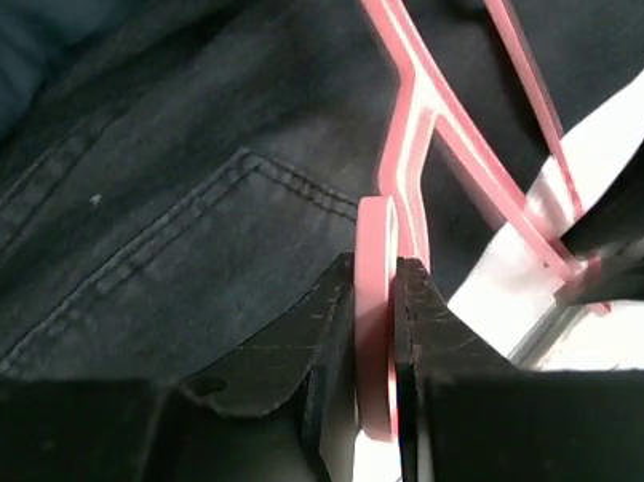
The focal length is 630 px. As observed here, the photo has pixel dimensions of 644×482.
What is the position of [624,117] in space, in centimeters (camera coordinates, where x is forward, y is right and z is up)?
(38.4, 19.7, 8.1)

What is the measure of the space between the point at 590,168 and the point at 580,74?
78mm

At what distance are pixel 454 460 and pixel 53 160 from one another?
19.4cm

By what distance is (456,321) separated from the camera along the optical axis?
0.10 metres

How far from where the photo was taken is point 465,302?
1.144 ft

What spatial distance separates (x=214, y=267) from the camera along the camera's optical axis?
0.22 meters

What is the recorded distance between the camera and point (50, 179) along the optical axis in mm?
200

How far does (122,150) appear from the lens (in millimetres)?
207

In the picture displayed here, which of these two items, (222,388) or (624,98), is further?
(624,98)

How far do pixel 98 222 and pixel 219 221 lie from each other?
0.04 m

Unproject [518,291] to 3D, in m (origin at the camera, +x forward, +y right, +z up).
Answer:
(0.366, 0.118, -0.030)

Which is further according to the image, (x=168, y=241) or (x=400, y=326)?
(x=168, y=241)

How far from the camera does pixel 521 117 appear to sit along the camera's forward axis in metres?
0.31

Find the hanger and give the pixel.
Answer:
(406,114)

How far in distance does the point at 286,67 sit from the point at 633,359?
33.7 cm

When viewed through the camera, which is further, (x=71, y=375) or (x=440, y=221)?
(x=440, y=221)

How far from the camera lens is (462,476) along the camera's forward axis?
3.1 centimetres

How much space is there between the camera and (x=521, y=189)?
32.4 cm
